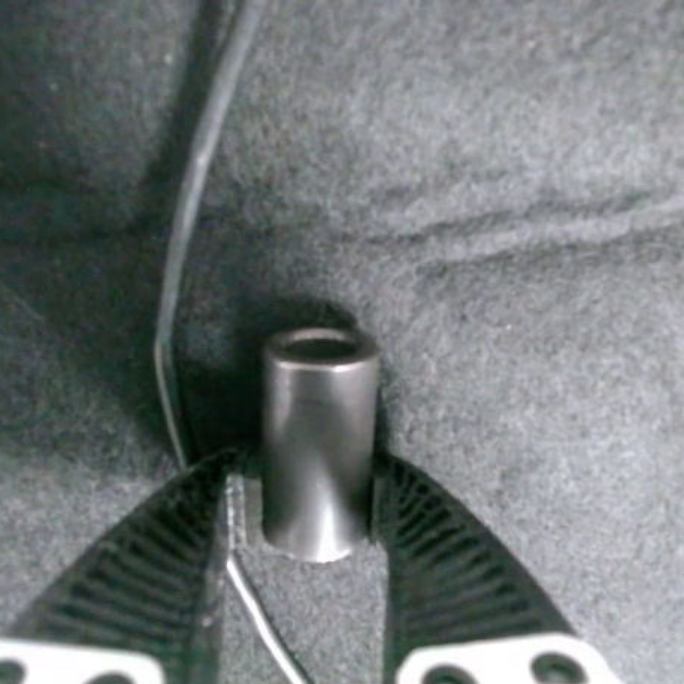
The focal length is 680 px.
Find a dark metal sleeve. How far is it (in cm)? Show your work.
Location: (317, 433)
Edges: (262, 445), (374, 445)
Apparent span = 374 − 262 = 112 px
True span ≈ 2.1 cm
Depth = focal length × true span / apparent span = 680 × 2.1 / 112 = 12.8 cm
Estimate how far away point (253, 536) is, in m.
0.130
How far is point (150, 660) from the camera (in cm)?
7.4
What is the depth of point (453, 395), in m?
0.151
